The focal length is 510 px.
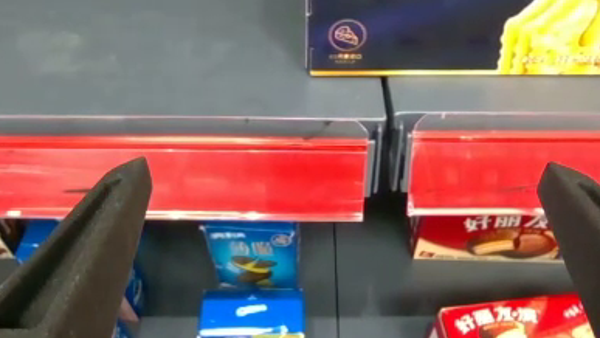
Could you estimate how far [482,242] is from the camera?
0.610m

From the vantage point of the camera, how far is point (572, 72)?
0.245 meters

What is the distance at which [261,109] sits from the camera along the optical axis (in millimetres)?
236

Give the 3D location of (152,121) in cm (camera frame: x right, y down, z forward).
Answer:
(-6.7, -2.1, 23.4)

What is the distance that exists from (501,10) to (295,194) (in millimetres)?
124

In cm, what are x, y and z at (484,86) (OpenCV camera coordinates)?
(8.9, -4.0, 24.4)

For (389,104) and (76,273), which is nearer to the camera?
(76,273)

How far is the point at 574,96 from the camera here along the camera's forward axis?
23.8cm

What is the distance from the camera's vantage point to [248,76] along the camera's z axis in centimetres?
25.2

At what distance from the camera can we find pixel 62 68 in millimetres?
258

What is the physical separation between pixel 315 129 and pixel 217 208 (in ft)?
0.200

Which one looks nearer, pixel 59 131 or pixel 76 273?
pixel 76 273

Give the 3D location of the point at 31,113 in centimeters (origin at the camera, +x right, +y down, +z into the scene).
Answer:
(-12.3, -2.5, 23.6)

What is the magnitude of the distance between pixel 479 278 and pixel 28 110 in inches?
21.30

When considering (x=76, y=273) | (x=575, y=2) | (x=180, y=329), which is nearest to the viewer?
(x=76, y=273)

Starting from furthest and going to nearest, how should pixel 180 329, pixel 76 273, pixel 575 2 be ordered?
pixel 180 329 > pixel 575 2 > pixel 76 273

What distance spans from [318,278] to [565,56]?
44.3 centimetres

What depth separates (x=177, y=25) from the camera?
0.918 ft

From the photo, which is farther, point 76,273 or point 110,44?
point 110,44

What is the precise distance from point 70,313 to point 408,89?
19.7 cm

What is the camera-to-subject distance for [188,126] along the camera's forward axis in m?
0.235

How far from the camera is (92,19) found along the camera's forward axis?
28.5cm

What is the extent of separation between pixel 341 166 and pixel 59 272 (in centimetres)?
16.1
